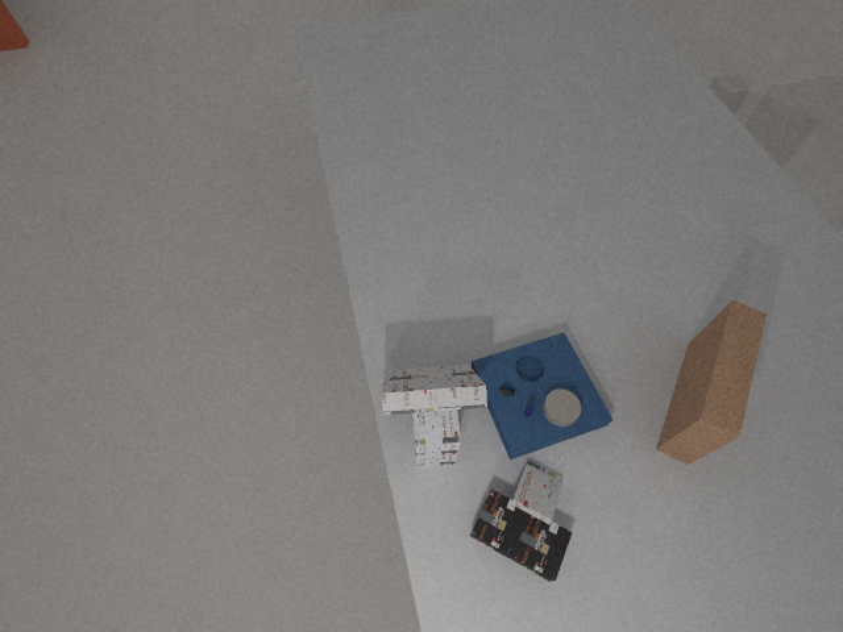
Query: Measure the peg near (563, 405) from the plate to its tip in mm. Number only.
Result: 15
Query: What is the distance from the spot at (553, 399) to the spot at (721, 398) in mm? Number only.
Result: 217
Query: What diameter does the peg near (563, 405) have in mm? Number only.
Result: 54
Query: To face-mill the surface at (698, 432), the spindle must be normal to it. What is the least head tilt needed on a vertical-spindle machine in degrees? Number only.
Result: 90
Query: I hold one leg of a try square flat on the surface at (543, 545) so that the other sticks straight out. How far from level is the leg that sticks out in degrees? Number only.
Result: 90
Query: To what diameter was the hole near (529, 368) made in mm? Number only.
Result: 46
